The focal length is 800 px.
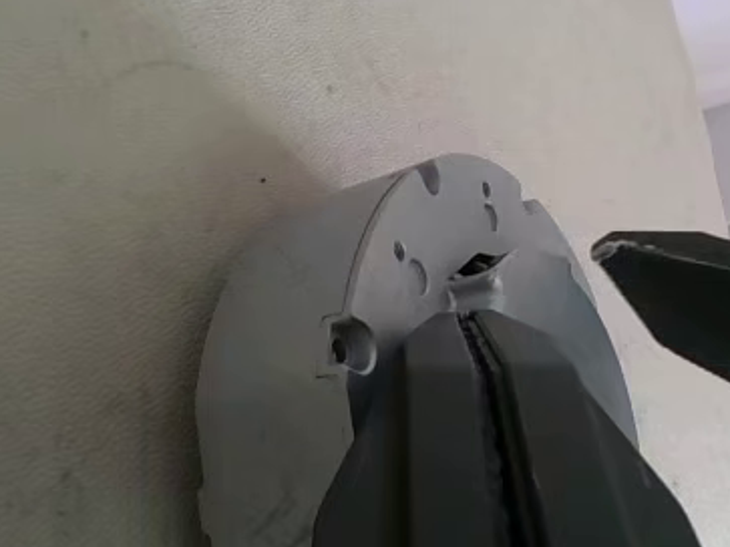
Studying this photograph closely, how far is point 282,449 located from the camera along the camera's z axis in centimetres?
9.6

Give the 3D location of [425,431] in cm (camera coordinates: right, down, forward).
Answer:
(0.6, 1.4, 7.0)

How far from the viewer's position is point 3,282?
0.091m

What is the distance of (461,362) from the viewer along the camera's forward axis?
0.271 ft

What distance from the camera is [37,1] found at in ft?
0.340

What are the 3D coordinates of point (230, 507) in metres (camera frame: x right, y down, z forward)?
(-0.017, 0.030, 0.101)

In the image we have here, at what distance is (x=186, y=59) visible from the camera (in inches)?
4.91

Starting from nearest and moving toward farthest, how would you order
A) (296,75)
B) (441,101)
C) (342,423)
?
(342,423)
(296,75)
(441,101)

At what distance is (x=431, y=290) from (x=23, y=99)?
5.8cm

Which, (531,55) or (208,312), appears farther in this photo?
(531,55)

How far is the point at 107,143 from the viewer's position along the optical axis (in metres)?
0.108

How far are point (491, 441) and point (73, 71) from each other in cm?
7.4

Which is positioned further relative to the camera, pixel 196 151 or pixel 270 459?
pixel 196 151

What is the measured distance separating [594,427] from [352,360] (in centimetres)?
3.3

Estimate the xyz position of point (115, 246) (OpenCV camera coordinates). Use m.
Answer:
(-0.033, -0.004, 0.105)

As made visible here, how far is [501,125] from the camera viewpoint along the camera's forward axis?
0.229m

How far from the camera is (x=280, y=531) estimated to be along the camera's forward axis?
0.312 ft

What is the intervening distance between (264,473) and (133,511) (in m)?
0.017

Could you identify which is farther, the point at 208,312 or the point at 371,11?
the point at 371,11

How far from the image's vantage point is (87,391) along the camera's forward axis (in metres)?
0.097

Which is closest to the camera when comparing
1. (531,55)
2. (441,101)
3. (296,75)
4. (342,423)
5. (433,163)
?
(342,423)
